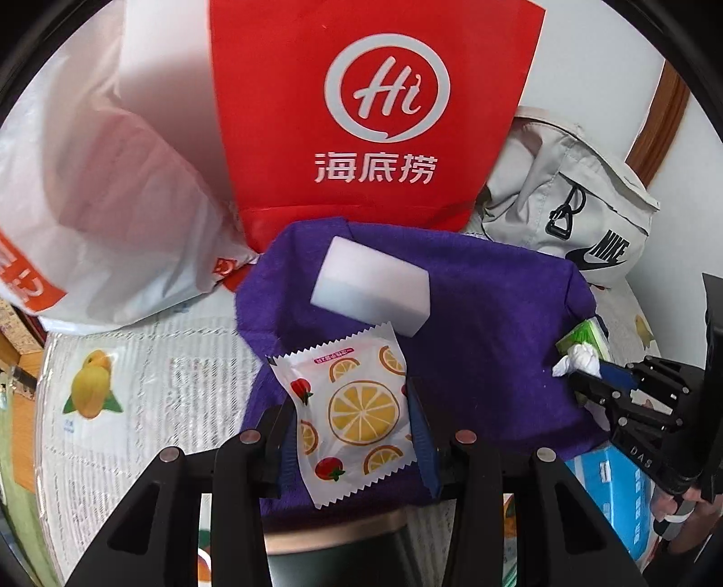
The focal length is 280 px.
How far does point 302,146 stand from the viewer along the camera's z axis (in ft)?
0.55

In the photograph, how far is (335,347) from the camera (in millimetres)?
118

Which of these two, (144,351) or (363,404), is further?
(144,351)

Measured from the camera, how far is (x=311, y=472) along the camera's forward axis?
0.10 metres

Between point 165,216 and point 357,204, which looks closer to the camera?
point 165,216

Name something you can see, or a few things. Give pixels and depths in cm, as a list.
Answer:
- purple towel (475, 352): 21.8 cm
- red paper bag (371, 109): 14.8 cm
- fruit-printed sachet (350, 416): 10.6 cm

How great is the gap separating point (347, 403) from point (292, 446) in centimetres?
3.0

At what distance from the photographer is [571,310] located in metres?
0.25

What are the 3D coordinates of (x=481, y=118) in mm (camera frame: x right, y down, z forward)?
(96, -151, 160)

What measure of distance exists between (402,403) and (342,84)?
184mm

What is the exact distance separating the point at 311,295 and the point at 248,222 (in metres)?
0.09

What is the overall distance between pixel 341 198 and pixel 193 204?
0.393ft

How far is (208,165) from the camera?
185 mm

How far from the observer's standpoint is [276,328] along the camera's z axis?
6.61 inches

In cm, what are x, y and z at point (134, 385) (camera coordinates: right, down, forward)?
(-18.0, 5.8, 16.6)

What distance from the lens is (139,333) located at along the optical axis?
7.42 inches

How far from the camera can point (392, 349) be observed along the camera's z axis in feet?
0.40

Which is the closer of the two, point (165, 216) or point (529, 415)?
point (165, 216)
